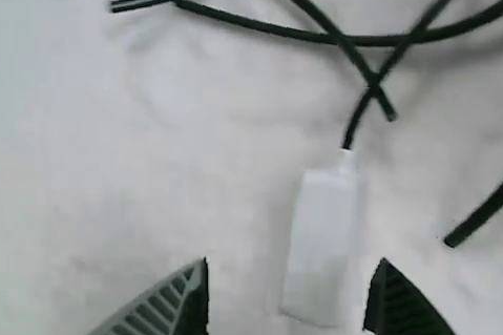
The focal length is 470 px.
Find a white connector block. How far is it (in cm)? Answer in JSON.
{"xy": [322, 241], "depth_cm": 16.7}
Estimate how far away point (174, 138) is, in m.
0.200
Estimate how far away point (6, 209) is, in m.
0.237
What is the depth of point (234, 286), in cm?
19.1
